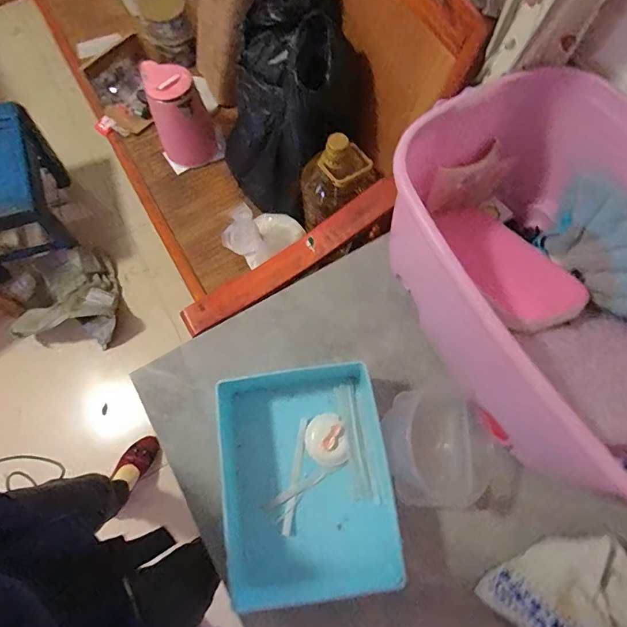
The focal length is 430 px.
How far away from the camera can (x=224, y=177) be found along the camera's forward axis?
1.148 meters

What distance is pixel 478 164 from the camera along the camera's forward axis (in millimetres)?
673

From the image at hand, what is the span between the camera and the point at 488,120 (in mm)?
630

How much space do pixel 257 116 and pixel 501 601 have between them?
0.952 meters

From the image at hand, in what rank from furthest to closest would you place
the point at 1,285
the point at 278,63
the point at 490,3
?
the point at 1,285, the point at 278,63, the point at 490,3

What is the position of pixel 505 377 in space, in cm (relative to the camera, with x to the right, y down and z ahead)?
(29.5, 9.8, 67.1)

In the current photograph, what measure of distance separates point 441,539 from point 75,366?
3.778ft

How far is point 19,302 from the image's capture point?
1.302m

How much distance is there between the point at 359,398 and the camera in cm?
71.5

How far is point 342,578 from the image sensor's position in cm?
61.1

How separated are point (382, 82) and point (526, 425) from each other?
32.56 inches

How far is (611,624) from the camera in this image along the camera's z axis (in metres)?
0.571

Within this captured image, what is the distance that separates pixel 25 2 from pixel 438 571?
2.179 meters

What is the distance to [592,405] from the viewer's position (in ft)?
1.730

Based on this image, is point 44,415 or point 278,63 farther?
point 44,415

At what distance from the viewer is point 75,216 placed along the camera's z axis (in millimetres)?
1627

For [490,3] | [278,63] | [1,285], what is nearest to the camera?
[490,3]

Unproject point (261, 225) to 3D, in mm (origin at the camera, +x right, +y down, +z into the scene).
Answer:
(-118, -199, 971)

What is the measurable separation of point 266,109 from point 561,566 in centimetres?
92.2

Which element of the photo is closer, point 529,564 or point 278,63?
point 529,564

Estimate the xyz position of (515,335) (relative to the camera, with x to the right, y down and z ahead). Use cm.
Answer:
(27.3, 2.9, 58.9)

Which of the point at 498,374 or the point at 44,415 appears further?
the point at 44,415

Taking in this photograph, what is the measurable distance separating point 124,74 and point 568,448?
1.341 meters
